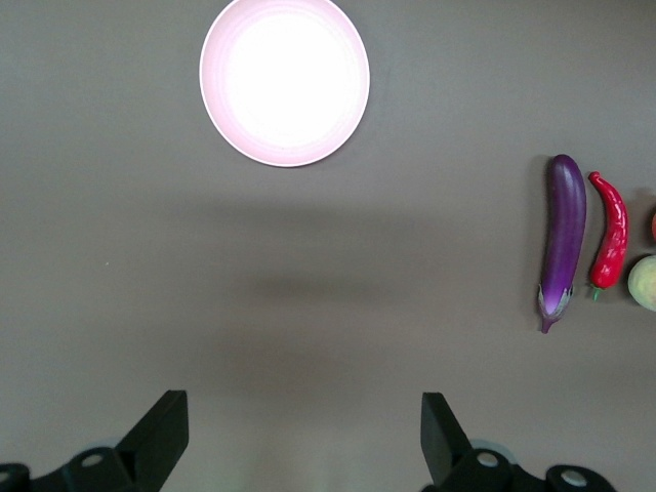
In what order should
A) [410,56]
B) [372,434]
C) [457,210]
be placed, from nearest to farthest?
1. [410,56]
2. [457,210]
3. [372,434]

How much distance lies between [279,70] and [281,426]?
0.51 meters

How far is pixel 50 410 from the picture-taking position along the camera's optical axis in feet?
1.95

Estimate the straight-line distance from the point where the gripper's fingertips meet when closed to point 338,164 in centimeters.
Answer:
38.7

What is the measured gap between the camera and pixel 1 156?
0.50 metres

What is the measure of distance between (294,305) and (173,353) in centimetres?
19.2

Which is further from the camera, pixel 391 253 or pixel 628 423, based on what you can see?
pixel 628 423

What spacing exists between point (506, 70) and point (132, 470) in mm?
544

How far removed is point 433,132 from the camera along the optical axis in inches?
19.83

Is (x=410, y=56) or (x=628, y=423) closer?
(x=410, y=56)

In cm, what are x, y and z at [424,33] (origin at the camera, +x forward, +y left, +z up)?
(47.3, -11.2, 26.0)

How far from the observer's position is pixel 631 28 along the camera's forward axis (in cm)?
47.7

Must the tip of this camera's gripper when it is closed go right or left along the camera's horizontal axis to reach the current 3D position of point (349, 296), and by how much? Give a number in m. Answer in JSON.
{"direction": "right", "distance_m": 0.035}

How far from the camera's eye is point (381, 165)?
1.682ft

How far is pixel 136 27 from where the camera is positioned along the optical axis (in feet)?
1.52

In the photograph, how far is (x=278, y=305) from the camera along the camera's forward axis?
55.9 centimetres

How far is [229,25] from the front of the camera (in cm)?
45.1

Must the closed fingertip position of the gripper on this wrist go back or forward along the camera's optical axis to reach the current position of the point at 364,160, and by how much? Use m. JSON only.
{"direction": "forward", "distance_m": 0.346}

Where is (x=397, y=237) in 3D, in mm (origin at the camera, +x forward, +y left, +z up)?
(538, -89, 18)

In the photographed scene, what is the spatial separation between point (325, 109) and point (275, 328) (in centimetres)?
30.5

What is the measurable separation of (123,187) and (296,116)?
242mm

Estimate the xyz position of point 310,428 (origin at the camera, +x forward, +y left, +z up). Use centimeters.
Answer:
(61.5, 3.3, -27.7)

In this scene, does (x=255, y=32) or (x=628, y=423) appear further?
(x=628, y=423)

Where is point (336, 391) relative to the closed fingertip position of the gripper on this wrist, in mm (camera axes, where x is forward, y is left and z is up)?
(434, -19, -150)

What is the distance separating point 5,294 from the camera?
54.5 centimetres

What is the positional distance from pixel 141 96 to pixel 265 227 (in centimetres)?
21.9

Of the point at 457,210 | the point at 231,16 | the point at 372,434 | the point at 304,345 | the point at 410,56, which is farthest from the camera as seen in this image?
the point at 372,434
